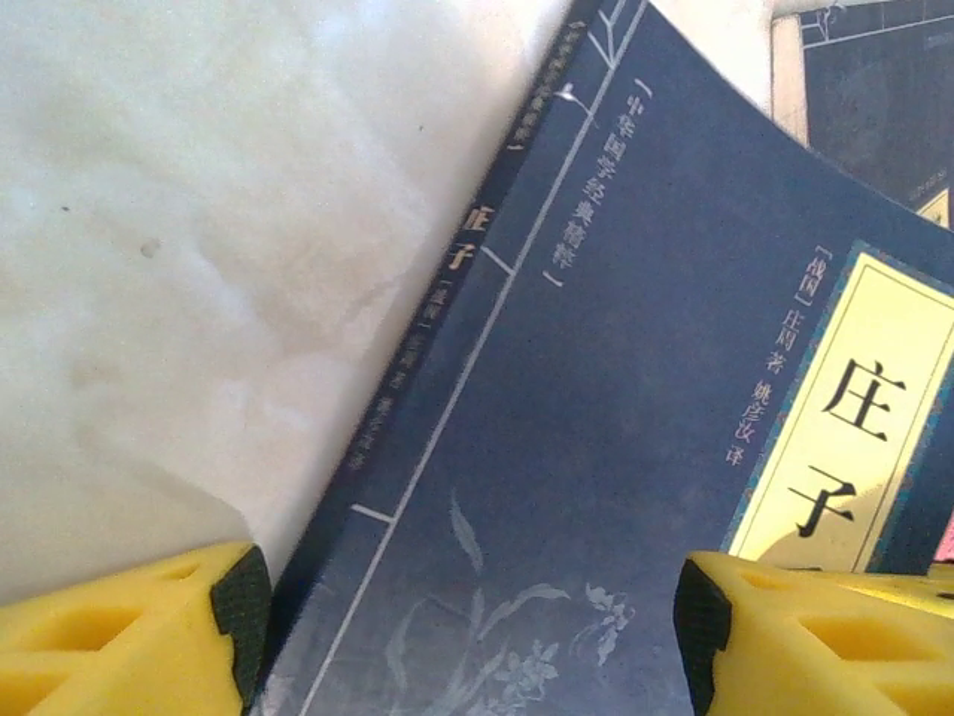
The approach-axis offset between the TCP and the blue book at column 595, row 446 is 3 cm.
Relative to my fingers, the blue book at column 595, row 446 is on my right.
